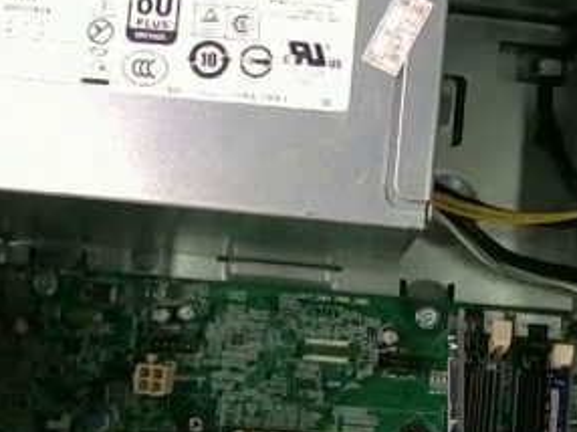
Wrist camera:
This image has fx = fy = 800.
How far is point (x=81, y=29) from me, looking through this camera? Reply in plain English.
Seen from the camera, point (x=81, y=29) lies at a depth of 5.9 inches.
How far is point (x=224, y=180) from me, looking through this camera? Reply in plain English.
Seen from the camera, point (x=224, y=180) lies at a depth of 5.7 inches.
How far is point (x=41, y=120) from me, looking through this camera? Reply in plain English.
Seen from the camera, point (x=41, y=120) lies at a depth of 5.8 inches.
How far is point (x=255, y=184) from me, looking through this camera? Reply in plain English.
Seen from the camera, point (x=255, y=184) lies at a depth of 5.6 inches.
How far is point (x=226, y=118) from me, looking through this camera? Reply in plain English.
Seen from the camera, point (x=226, y=118) lies at a depth of 5.7 inches.
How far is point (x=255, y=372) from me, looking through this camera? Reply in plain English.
Seen from the camera, point (x=255, y=372) lies at a depth of 11.0 inches.
